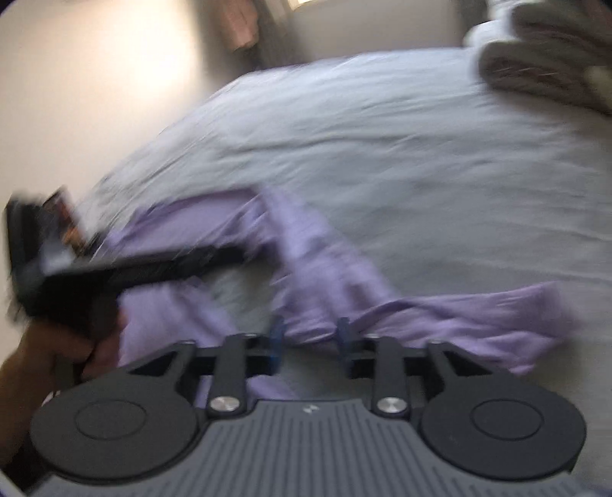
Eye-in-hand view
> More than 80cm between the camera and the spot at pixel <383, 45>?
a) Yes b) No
a
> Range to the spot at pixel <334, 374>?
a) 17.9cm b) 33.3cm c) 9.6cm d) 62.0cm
a
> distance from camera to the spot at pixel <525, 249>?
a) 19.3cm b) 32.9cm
a
